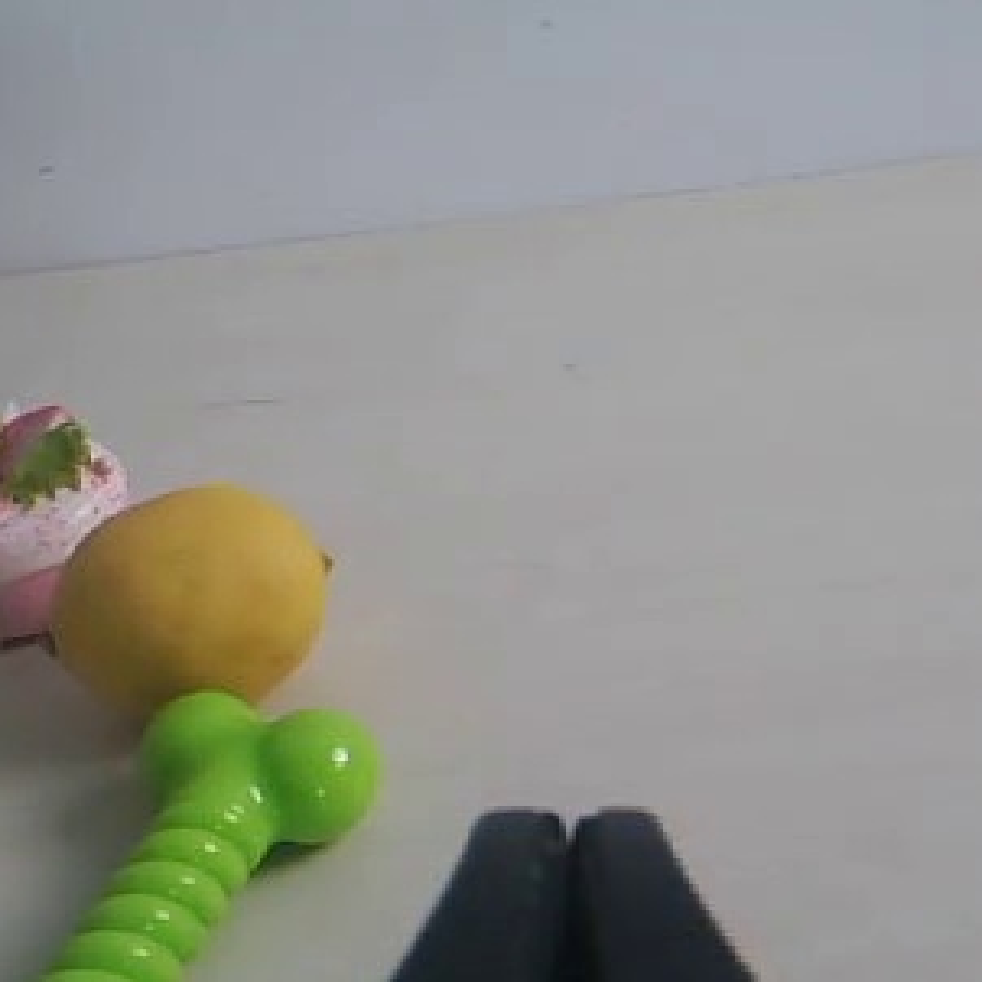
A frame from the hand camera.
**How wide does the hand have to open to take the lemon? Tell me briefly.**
6.7 centimetres or so.

